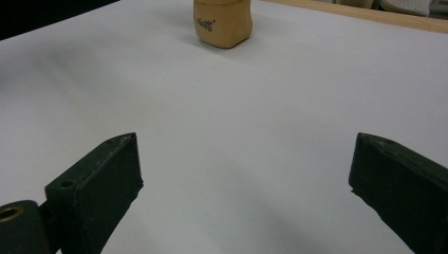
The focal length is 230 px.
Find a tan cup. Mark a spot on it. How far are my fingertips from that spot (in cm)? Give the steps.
Where the fingertips would meet: pixel (241, 140), depth: about 11.2 cm
Tan cup: pixel (223, 18), depth: about 28.9 cm
Ahead = object depth - fingertip depth = 28.9 - 11.2 = 17.7 cm
Right of the fingertips: about -0.9 cm
Down from the fingertips: about -14.3 cm
Distance = sqrt(ahead^2 + right^2 + down^2) = sqrt(17.7^2 + (-0.9)^2 + (-14.3)^2) = 22.8 cm
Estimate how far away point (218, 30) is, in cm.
29.9
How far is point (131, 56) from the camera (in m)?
0.341
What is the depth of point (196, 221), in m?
0.152
